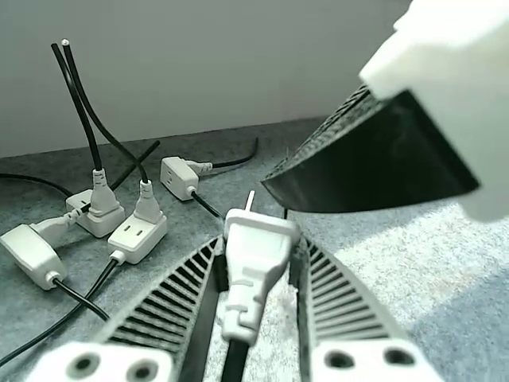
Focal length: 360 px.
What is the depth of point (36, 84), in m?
0.373
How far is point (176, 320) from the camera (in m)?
0.088
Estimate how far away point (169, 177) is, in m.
0.393
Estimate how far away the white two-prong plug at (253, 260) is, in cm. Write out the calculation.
True span ≈ 4.2 cm
Edges: (231, 339), (266, 216)
Span in the image = √((266 − 231)² + (339 − 216)²) = 128 px
Distance = focal length × true span / span in the image = 360 × 4.2 / 128 = 11.8 cm
